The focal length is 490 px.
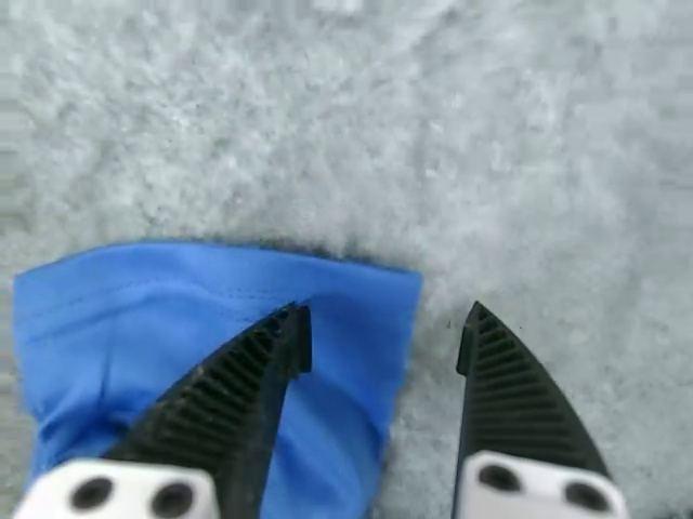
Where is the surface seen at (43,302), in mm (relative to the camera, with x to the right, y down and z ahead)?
(-76, 13, 127)

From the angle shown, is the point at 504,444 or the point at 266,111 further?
the point at 266,111

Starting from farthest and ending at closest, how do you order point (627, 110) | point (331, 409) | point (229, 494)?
point (331, 409)
point (627, 110)
point (229, 494)

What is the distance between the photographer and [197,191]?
0.402 feet

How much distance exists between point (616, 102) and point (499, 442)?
2.97 inches

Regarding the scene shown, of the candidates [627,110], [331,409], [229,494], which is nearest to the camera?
[229,494]

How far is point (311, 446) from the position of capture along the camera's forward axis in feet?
0.44

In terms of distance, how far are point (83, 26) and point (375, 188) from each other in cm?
7.3

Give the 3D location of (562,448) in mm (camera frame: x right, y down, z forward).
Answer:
(37, 33, 83)

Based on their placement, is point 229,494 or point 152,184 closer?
point 229,494

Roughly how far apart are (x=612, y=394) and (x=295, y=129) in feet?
0.39

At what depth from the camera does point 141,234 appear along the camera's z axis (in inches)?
5.11

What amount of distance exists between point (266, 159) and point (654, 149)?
8.8 cm

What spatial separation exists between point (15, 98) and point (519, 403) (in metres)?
0.13

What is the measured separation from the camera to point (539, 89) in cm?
10.6

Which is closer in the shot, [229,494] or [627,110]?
[229,494]

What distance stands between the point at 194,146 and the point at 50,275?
0.05 meters

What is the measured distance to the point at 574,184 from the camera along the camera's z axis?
0.12m

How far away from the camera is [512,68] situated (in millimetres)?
104

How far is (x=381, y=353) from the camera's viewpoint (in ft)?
0.44

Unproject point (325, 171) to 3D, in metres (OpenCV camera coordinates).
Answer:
(-0.004, -0.020, 0.117)

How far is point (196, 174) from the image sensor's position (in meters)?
0.12

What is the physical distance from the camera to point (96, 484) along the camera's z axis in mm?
75
